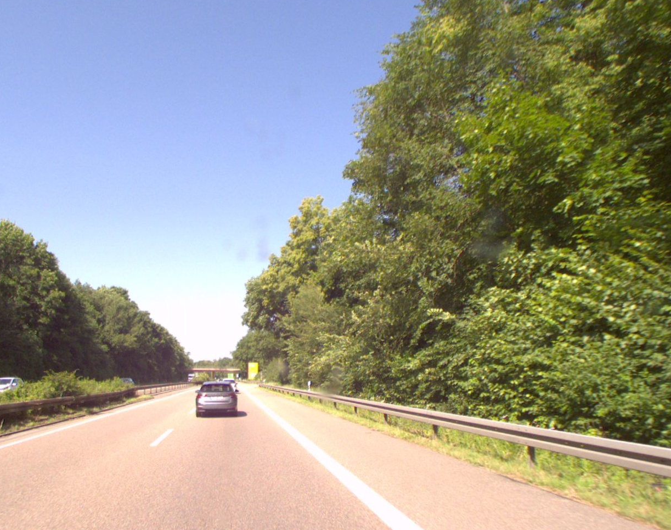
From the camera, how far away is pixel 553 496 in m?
6.81

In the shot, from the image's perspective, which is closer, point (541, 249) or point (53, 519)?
point (53, 519)

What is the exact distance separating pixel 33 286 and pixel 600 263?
63234 millimetres

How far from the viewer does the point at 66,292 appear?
6422 centimetres

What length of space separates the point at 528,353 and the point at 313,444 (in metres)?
4.85

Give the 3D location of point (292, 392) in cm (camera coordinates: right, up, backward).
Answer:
(-367, -1038, -4368)

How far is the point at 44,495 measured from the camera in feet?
20.1

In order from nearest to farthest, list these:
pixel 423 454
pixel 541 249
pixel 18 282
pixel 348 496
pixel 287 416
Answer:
1. pixel 348 496
2. pixel 423 454
3. pixel 541 249
4. pixel 287 416
5. pixel 18 282

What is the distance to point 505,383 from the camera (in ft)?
42.7

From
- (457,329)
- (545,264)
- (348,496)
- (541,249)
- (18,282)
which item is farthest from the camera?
(18,282)

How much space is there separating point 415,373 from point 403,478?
431 inches

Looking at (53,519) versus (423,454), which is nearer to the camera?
(53,519)

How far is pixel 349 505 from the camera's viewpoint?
6.03 m

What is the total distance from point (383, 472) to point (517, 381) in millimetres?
5198

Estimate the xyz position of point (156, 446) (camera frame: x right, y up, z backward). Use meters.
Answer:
(-4.01, -3.96, -10.96)

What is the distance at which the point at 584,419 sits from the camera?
8.44 meters

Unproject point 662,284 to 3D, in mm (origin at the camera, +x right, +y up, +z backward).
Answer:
(5011, -438, -9782)

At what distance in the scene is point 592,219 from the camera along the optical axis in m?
11.8

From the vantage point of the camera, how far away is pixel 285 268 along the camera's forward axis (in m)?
50.9

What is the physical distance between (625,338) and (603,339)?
29.2 inches

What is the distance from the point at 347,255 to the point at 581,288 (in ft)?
39.7

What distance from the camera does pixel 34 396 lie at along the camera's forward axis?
18.6m

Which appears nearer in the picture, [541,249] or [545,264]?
[545,264]
